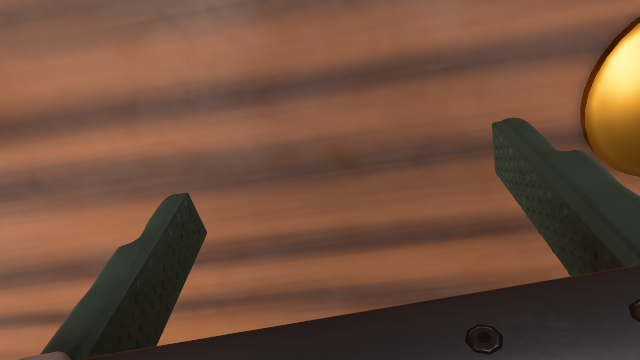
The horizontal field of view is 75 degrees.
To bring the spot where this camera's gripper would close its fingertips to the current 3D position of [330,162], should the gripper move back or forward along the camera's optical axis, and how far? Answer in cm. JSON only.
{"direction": "forward", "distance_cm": 9.1}

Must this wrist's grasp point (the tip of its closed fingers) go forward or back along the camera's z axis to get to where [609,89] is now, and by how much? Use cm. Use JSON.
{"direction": "forward", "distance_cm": 5.8}

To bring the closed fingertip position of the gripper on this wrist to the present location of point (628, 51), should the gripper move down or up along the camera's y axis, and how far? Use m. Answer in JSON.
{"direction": "up", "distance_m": 0.063}

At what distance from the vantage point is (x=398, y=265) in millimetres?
281

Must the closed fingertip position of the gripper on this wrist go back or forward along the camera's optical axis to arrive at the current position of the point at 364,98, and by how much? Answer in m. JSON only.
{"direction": "forward", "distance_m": 0.072}

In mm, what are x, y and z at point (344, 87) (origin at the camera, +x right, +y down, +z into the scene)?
(13, -50, 222)

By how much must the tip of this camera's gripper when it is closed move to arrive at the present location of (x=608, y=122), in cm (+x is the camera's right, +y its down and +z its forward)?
(14.6, -3.1, 6.6)

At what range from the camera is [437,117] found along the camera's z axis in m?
0.23

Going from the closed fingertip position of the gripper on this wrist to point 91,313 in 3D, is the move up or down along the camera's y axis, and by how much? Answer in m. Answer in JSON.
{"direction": "down", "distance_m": 0.033}

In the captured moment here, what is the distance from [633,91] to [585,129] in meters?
0.03

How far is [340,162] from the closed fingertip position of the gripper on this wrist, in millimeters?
92

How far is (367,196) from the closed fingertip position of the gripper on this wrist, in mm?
105

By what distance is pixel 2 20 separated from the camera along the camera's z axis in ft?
0.69

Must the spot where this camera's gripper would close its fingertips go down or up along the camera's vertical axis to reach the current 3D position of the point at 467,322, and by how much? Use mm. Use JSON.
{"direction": "down", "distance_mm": 19}

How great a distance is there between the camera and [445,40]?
0.684 ft

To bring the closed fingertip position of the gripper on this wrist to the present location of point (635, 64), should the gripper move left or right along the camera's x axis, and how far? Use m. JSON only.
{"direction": "right", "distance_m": 0.149}

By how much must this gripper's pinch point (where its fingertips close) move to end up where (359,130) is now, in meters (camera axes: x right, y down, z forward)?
(0.016, -0.029, 0.081)

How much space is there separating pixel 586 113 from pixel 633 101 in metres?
0.02

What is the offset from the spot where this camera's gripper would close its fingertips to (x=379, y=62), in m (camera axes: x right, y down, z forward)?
(0.024, -0.062, 0.062)

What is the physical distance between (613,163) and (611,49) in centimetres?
6.5
